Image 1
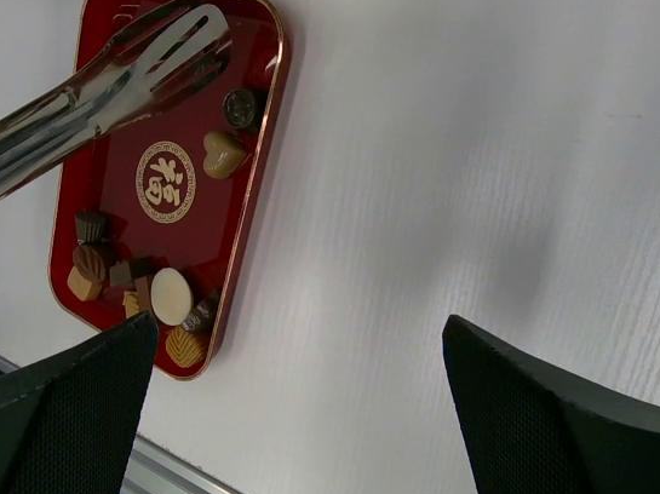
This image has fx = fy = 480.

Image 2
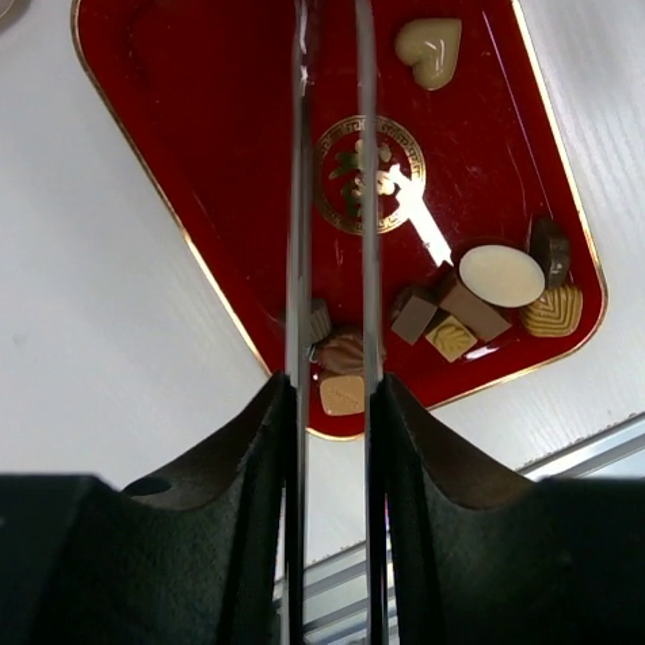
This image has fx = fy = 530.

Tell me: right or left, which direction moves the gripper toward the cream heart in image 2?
right
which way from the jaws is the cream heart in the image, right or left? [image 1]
left
